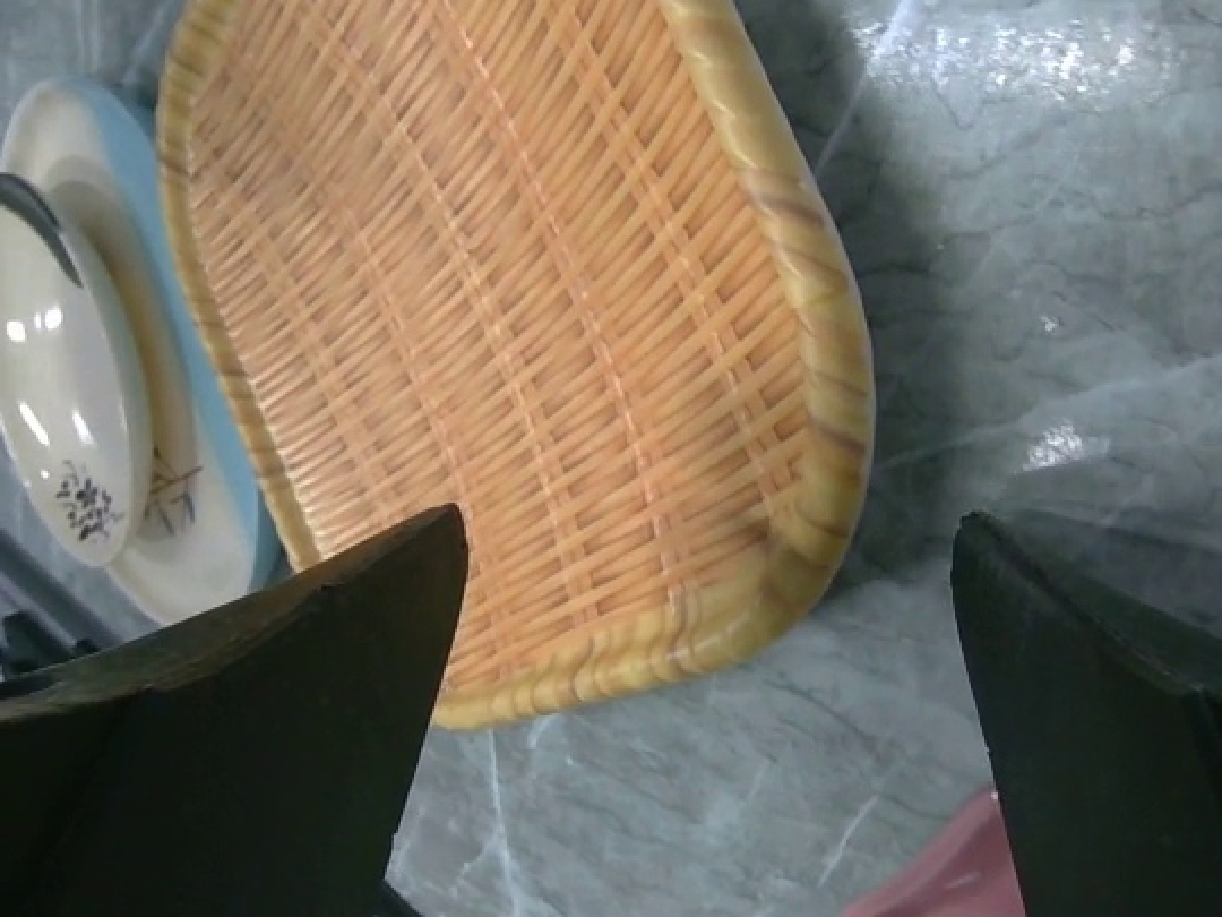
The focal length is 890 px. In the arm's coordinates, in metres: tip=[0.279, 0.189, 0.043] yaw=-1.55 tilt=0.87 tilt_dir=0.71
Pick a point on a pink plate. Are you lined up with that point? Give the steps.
Pink plate: at (951, 913)
Spot straight below the gripper: (748, 510)
Offset right in the image: about 0.038 m
Offset up in the image: about -0.073 m
Image right, in the arm's axes = (cos(yaw), sin(yaw)) = (cos(-1.55), sin(-1.55)) = (0.021, -1.000)
Image up, in the arm's axes = (-sin(yaw), cos(yaw)) = (1.000, 0.021)
Move = offset right * image right + offset up * image up = 0.038 * (0.021, -1.000) + (-0.073) * (1.000, 0.021) = (-0.072, -0.040) m
Target = tip + move = (0.279, 0.189) + (-0.072, -0.040) = (0.207, 0.149) m
Distance to move = sqrt((-0.072)^2 + (-0.040)^2) = 0.082 m
Lined up (within 0.02 m)? 0.082 >= 0.02, so no
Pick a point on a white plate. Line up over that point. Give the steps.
White plate: at (71, 401)
Spot straight below the gripper: (748, 510)
Offset right in the image: about -0.348 m
Offset up in the image: about -0.025 m (measured parallel to the ground, though from here the point appears above the landing spot)
Image right, in the arm's axes = (cos(yaw), sin(yaw)) = (cos(-1.55), sin(-1.55)) = (0.021, -1.000)
Image up, in the arm's axes = (-sin(yaw), cos(yaw)) = (1.000, 0.021)
Move = offset right * image right + offset up * image up = -0.348 * (0.021, -1.000) + (-0.025) * (1.000, 0.021) = (-0.032, 0.347) m
Target = tip + move = (0.279, 0.189) + (-0.032, 0.347) = (0.247, 0.536) m
Distance to move = sqrt((-0.032)^2 + 0.347^2) = 0.348 m
Lined up before moving (within 0.02 m)? 0.348 >= 0.02, so no
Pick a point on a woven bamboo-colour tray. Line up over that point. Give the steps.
Woven bamboo-colour tray: at (514, 266)
Spot straight below the gripper: (748, 510)
Offset right in the image: about -0.067 m
Offset up in the image: about 0.040 m
Image right, in the arm's axes = (cos(yaw), sin(yaw)) = (cos(-1.55), sin(-1.55)) = (0.021, -1.000)
Image up, in the arm's axes = (-sin(yaw), cos(yaw)) = (1.000, 0.021)
Move = offset right * image right + offset up * image up = -0.067 * (0.021, -1.000) + 0.040 * (1.000, 0.021) = (0.039, 0.068) m
Target = tip + move = (0.279, 0.189) + (0.039, 0.068) = (0.318, 0.257) m
Distance to move = sqrt(0.039^2 + 0.068^2) = 0.078 m
Lined up before moving (within 0.02 m)? 0.078 >= 0.02, so no
